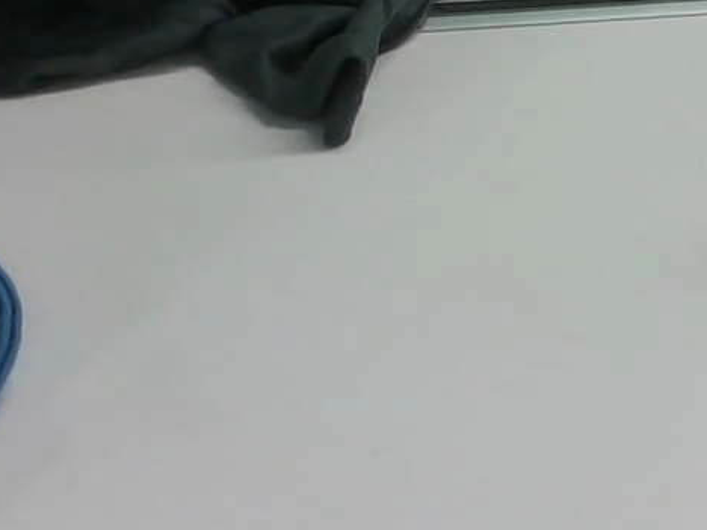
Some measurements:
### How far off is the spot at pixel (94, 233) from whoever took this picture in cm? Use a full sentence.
The spot at pixel (94, 233) has a depth from the camera of 42.3 cm.

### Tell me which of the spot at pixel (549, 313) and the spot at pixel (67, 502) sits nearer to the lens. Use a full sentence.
For the spot at pixel (549, 313) versus the spot at pixel (67, 502), closer to the camera is the spot at pixel (67, 502).

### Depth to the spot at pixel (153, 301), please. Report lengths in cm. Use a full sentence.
The spot at pixel (153, 301) lies at roughly 39.4 cm from the camera.

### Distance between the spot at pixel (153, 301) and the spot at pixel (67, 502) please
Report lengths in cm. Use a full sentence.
The estimated distance from the spot at pixel (67, 502) to the spot at pixel (153, 301) is 8.0 cm.

